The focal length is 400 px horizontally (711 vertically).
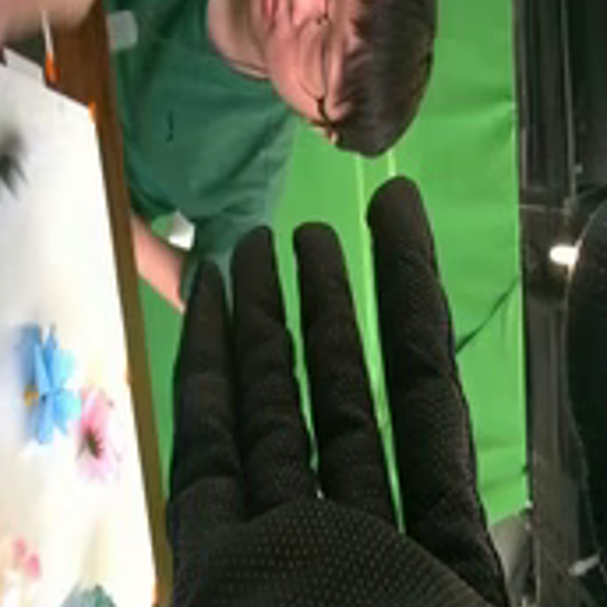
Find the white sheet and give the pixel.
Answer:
(33, 280)

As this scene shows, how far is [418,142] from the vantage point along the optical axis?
1425 mm

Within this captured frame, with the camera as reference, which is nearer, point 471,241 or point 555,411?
point 471,241

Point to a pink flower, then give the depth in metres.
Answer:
[97, 435], 0.333 metres

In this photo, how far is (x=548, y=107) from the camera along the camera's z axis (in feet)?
8.70

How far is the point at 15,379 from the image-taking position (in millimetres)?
264

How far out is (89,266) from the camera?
370 millimetres

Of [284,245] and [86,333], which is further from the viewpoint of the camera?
[284,245]

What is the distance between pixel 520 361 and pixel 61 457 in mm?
1581

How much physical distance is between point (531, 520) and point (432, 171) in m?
2.83

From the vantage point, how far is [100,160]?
41.1 centimetres

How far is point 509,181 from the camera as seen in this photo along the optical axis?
1447mm

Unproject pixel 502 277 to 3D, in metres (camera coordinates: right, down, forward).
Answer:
(0.755, -0.057, 1.469)

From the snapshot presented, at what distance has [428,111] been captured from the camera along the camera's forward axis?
1.42m

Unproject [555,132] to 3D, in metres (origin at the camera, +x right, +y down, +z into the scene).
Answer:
(1.710, -0.654, 2.610)

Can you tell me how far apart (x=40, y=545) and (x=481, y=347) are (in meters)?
1.48

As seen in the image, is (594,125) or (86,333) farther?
(594,125)

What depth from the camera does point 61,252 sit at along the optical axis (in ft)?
1.08

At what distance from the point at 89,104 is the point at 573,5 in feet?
9.42
